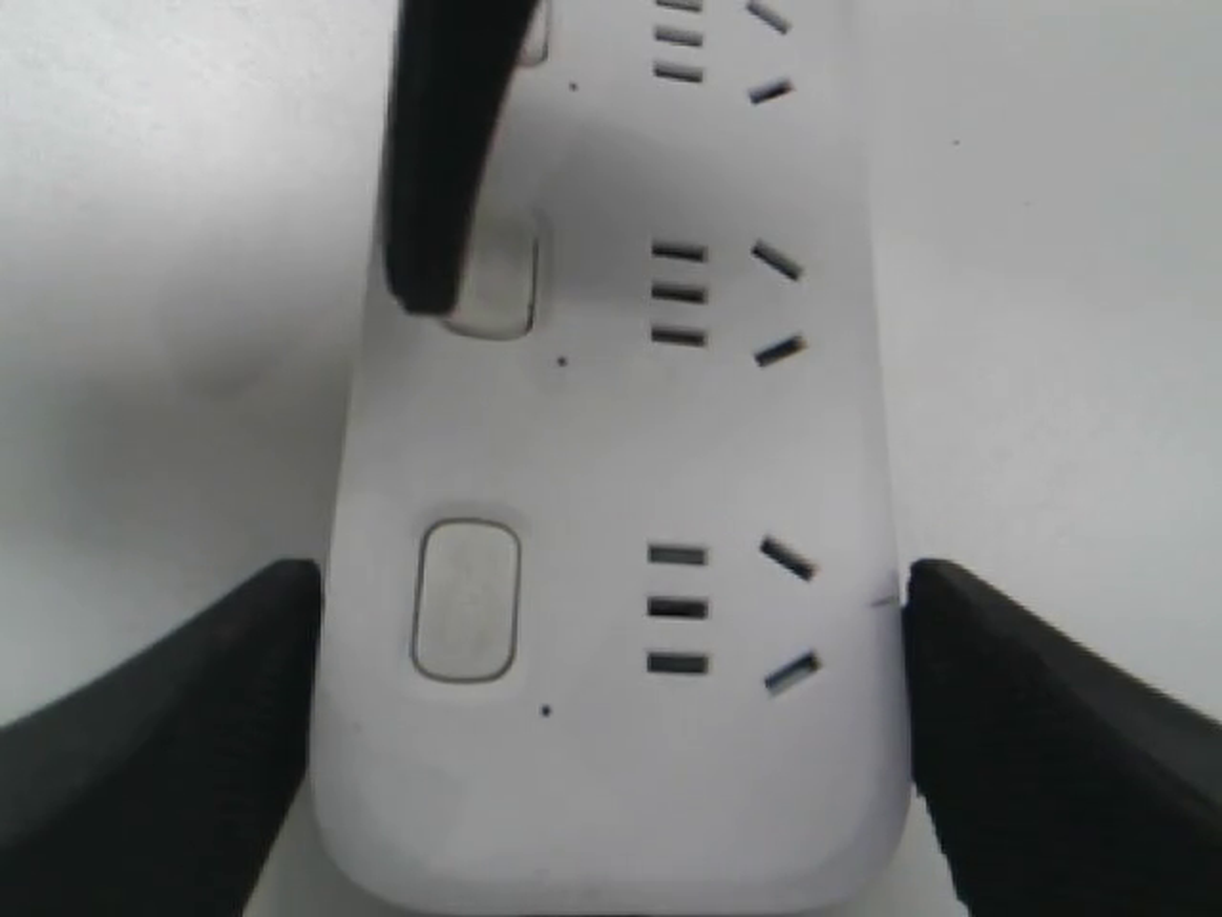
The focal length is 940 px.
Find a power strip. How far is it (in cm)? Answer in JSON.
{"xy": [613, 677], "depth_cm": 10.8}
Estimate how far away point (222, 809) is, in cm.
9.3
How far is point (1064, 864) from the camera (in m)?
0.08
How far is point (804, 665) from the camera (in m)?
0.11
